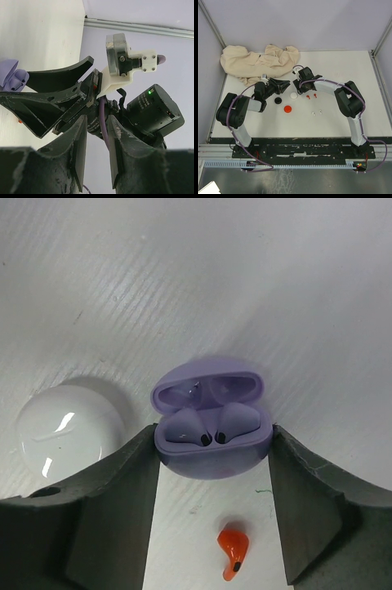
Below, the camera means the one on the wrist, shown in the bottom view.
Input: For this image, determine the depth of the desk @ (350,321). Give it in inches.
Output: 5.4
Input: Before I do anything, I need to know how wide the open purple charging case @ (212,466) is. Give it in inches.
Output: 1.7
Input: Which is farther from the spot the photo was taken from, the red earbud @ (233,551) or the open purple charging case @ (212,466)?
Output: red earbud
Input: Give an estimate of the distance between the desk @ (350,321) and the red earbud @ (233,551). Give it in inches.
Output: 4.8
